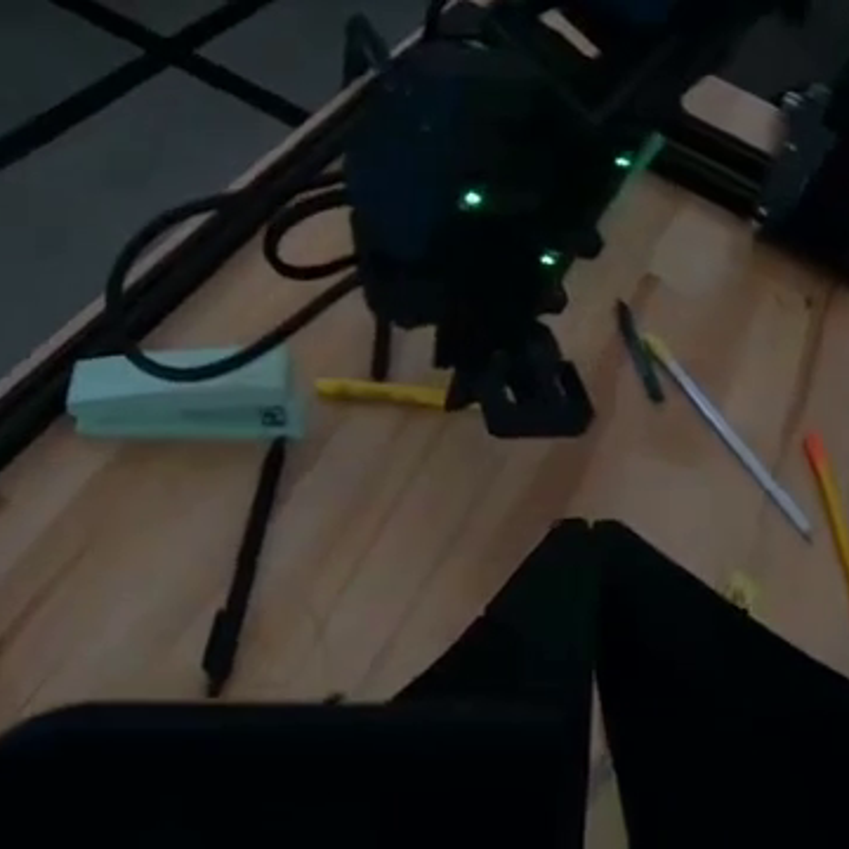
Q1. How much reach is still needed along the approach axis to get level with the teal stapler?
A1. 28.2 centimetres ahead.

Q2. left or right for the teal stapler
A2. Looks like left.

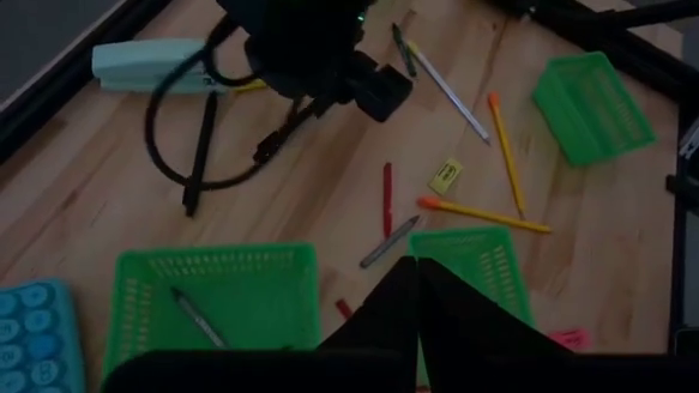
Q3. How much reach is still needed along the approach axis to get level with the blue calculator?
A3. 13.5 centimetres ahead.

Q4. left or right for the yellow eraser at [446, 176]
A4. Looks like right.

